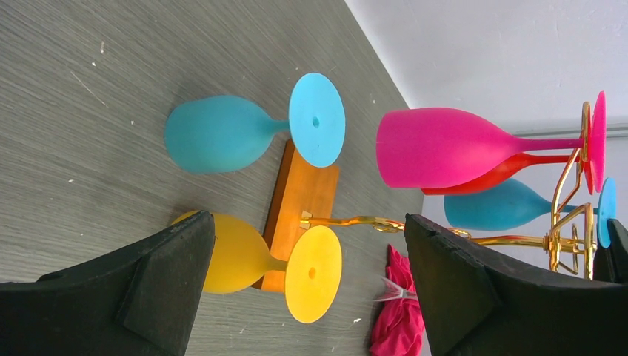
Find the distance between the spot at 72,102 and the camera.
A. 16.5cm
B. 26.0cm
B. 26.0cm
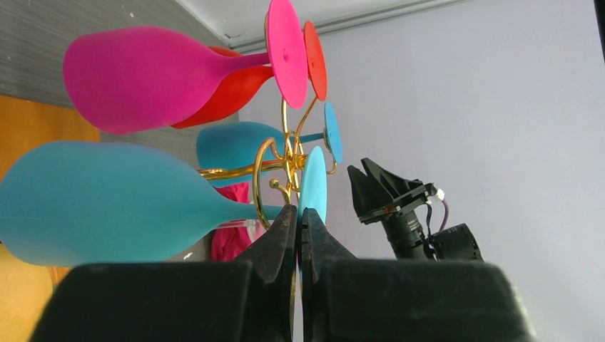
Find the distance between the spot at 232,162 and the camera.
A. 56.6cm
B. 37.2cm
B. 37.2cm
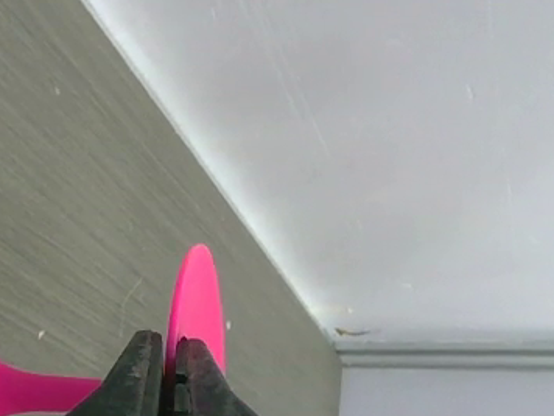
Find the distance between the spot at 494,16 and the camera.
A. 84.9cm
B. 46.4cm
B. 46.4cm
